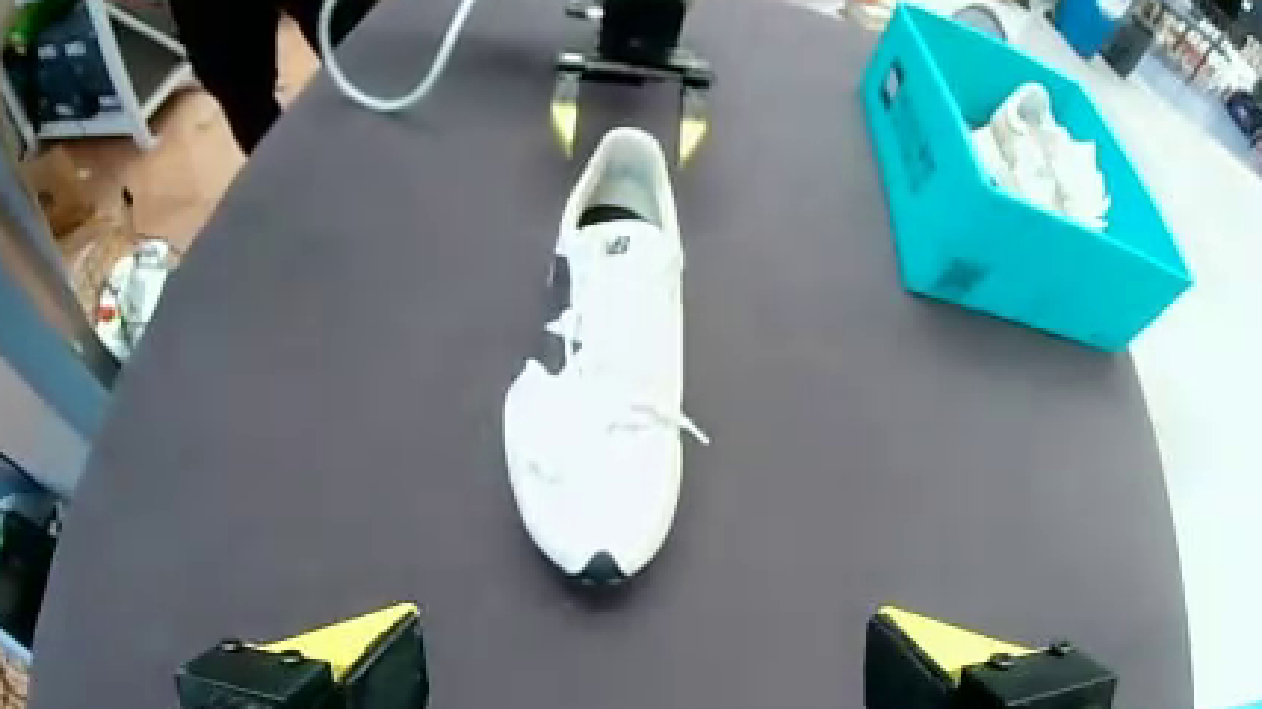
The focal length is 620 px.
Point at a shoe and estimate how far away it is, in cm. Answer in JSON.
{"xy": [595, 420], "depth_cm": 33.9}
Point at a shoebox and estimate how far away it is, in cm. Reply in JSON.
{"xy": [982, 249], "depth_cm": 47.1}
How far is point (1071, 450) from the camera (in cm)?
48.1
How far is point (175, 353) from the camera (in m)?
0.381
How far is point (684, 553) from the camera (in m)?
0.383
